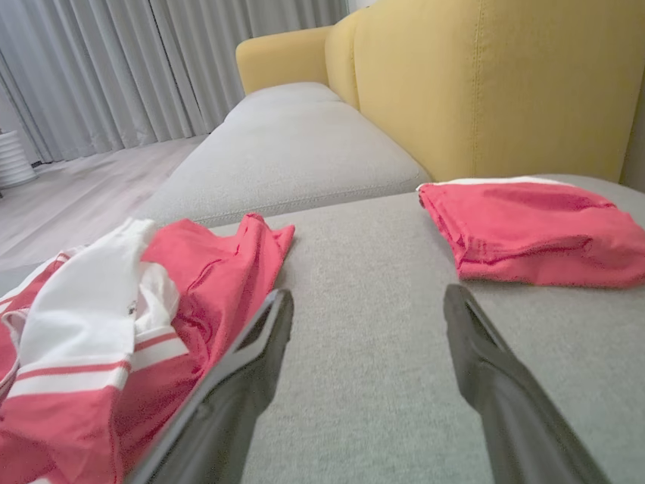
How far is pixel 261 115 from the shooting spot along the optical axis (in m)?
1.363

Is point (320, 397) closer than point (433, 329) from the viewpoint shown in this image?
Yes

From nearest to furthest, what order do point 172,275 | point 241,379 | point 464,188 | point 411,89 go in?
1. point 241,379
2. point 172,275
3. point 464,188
4. point 411,89

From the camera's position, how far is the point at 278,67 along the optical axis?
272.1cm

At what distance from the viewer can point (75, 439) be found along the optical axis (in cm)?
15.9

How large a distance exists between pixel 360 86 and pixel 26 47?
332.1 centimetres

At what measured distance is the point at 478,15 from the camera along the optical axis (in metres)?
0.522

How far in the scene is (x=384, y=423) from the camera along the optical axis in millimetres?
186

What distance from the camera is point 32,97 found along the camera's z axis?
11.441ft

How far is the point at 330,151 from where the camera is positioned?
2.527 feet

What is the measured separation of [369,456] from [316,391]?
0.049m

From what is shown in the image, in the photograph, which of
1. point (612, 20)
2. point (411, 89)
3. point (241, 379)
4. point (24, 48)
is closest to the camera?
point (241, 379)

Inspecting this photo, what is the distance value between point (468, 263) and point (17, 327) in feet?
0.920

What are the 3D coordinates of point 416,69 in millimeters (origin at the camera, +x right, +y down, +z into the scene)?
(187, -342, 748)

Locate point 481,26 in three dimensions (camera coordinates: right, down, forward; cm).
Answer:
(22.3, -30.3, 52.2)

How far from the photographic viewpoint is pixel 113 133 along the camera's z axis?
12.015ft

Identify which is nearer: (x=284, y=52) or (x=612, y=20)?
(x=612, y=20)

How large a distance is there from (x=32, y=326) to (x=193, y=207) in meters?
0.477

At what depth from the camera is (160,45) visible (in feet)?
11.204

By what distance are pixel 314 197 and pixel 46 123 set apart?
12.842 ft

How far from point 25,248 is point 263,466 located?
199.2 cm

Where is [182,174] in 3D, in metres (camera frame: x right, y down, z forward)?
(-0.296, -0.142, 0.842)

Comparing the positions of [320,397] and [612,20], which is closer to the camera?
[320,397]
